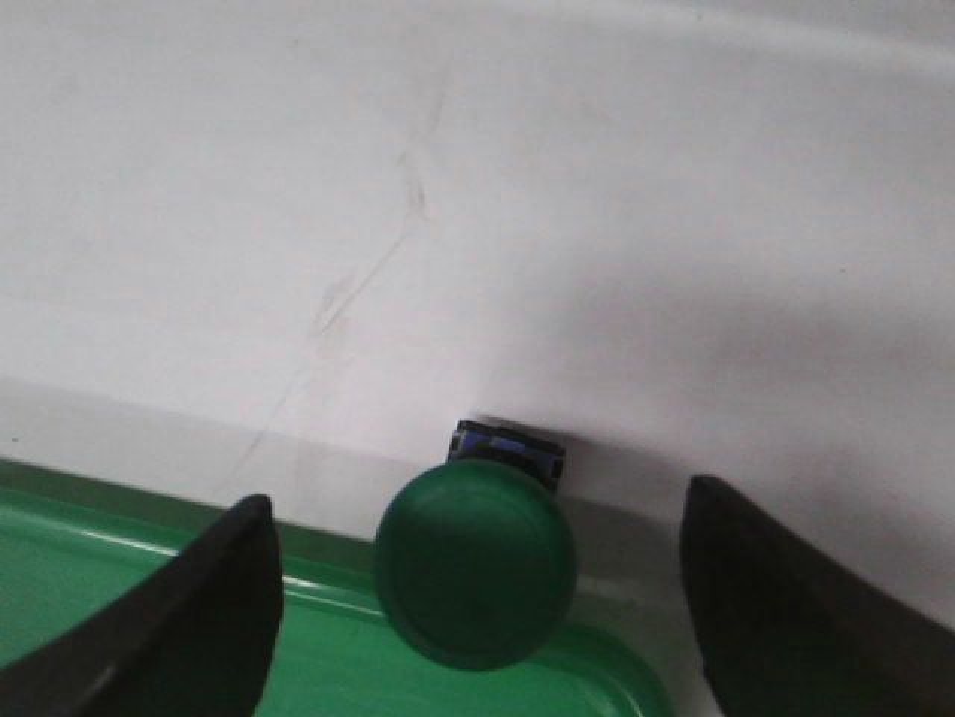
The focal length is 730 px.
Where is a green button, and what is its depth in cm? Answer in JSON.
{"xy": [475, 563], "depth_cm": 14.0}
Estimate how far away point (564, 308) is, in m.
0.216
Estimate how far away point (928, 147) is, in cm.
20.8
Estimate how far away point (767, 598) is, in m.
0.086
